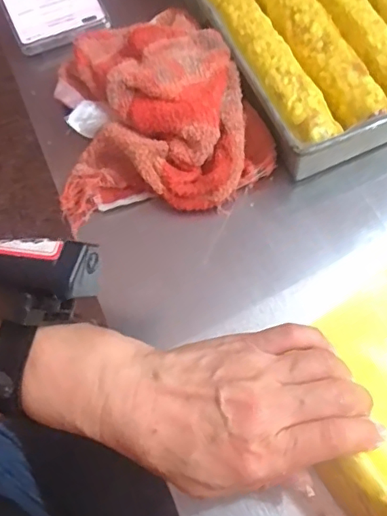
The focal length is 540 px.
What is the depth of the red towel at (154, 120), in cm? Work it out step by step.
Edge pixels: (175, 9), (175, 209)
Real span ≈ 14.6 cm
Span in the image = 209 - 9 = 200 px
Depth = focal length · real span / span in the image = 540 · 14.6 / 200 = 39.4 cm
